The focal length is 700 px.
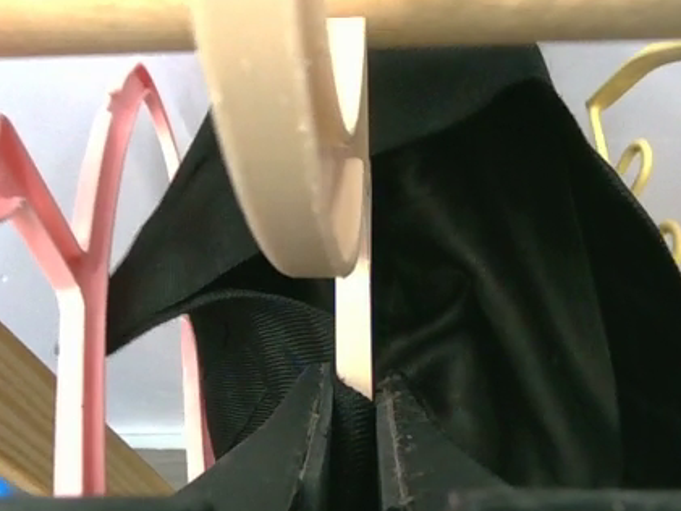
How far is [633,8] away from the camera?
0.093 metres

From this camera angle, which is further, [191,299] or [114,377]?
[114,377]

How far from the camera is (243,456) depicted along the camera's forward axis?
94mm

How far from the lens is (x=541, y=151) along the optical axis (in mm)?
174

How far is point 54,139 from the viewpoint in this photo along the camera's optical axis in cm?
46.3

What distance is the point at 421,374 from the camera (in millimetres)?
174

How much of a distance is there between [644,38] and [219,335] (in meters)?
0.108

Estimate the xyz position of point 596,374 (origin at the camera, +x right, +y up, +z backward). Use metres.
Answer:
(0.064, -0.030, -0.171)

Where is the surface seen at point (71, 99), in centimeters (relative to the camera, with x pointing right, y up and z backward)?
(-16.4, 9.5, -44.0)

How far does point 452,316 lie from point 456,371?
0.014 m

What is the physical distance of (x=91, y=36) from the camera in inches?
4.56

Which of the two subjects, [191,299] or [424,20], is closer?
[424,20]

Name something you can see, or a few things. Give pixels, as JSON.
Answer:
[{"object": "thin cream plastic hanger", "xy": [280, 96]}]

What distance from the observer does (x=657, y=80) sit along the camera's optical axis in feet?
1.254

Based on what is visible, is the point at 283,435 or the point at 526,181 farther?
the point at 526,181

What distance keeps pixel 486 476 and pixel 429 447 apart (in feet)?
0.034

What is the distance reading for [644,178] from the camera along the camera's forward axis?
1.297 ft

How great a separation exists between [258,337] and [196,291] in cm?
1.8
